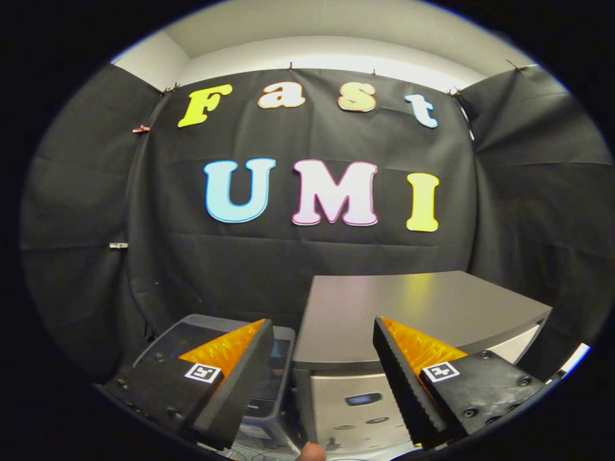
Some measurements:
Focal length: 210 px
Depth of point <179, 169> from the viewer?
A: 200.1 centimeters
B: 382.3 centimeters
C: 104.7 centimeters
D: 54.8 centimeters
C
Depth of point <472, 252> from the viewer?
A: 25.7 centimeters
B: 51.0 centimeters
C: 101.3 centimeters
C
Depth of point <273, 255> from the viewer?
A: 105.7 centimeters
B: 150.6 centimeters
A
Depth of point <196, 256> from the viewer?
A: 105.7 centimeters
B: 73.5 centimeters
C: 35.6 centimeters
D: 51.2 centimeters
A
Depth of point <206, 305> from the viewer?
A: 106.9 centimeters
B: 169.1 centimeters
A
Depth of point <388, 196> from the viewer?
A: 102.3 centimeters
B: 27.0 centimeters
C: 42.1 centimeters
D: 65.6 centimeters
A
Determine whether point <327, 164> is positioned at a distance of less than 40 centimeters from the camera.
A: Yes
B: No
B
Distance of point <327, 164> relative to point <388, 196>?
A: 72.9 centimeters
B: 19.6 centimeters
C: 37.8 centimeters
C
